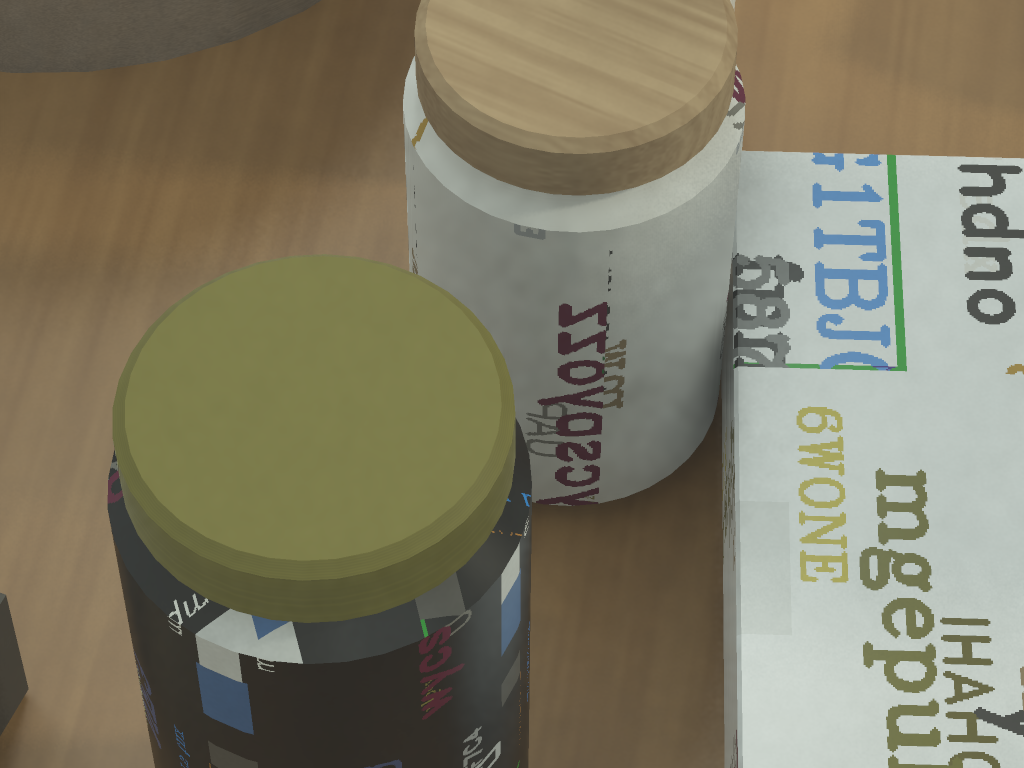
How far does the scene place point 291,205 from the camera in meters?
0.662

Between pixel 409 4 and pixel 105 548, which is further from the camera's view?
pixel 409 4

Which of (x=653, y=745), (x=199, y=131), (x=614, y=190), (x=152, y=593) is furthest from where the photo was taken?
(x=199, y=131)

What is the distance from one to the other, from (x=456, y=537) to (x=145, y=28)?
0.271m

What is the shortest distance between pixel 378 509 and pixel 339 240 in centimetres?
22.9

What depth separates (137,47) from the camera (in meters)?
0.681

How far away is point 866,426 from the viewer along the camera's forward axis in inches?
22.77

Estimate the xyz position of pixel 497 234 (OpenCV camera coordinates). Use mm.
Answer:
(-3, -26, 546)

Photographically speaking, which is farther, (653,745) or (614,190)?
(653,745)

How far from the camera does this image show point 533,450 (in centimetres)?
59.5

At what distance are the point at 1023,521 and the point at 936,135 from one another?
0.134 metres

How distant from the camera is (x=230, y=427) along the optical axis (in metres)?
0.441

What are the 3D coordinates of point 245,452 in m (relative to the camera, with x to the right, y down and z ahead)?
(-0.038, 0.010, 0.439)

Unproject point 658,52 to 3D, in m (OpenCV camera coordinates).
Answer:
(0.026, -0.058, 0.538)

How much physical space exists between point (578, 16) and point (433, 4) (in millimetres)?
26

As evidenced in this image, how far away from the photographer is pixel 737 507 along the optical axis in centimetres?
56.8

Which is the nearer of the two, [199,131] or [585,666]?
[585,666]

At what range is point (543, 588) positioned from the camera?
1.981ft

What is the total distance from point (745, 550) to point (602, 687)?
4.7 centimetres

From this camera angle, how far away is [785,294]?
0.597m

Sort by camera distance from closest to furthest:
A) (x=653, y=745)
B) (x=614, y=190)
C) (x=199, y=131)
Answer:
(x=614, y=190) → (x=653, y=745) → (x=199, y=131)

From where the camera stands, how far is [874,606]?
0.555 metres

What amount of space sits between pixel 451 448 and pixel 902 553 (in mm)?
148
